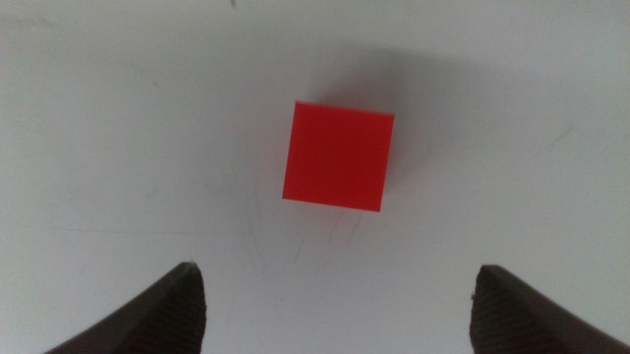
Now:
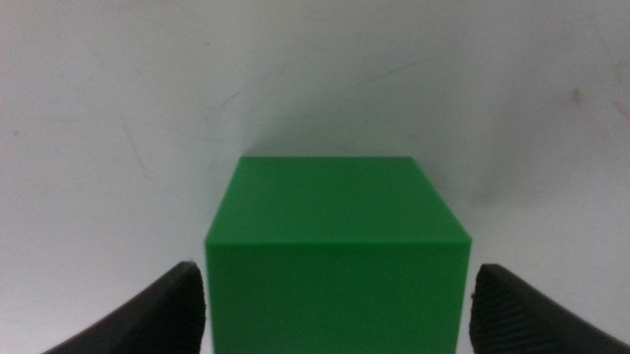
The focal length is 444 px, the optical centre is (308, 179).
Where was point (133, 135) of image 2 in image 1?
out of view
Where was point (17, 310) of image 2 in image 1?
out of view
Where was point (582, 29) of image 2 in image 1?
out of view
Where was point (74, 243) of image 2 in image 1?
out of view
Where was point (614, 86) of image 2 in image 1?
out of view
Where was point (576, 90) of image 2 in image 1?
out of view
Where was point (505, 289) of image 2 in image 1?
on the gripper
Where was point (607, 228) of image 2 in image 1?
out of view
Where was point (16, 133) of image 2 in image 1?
out of view
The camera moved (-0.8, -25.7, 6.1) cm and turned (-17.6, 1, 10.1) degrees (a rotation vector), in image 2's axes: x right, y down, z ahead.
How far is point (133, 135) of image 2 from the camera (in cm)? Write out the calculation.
Same point in image 1: out of view, so can't triangulate
Depth ≈ 13.2 cm
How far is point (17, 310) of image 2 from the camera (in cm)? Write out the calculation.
Same point in image 1: out of view, so can't triangulate
Depth ≈ 15.0 cm
